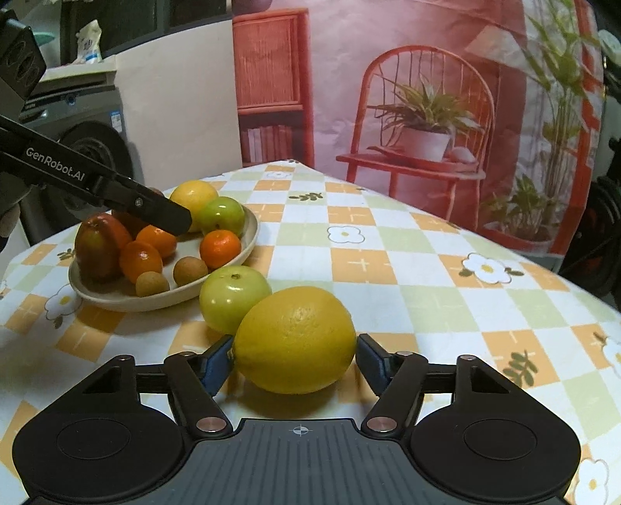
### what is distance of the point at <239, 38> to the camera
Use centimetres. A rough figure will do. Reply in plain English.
The distance from the camera to the point at <239, 38> is 58 cm.

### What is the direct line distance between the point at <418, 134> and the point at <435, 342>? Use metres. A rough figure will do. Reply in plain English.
Going straight from the point at <418, 134> to the point at <435, 342> covers 0.71 m.

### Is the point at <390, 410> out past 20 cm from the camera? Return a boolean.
false

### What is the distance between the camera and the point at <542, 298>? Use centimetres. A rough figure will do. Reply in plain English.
From where the picture was taken, the point at <542, 298> is about 21 cm away.

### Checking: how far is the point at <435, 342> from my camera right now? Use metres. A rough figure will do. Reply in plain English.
Seen from the camera, the point at <435, 342> lies at a depth of 0.18 m.

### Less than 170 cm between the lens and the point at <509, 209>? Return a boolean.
true

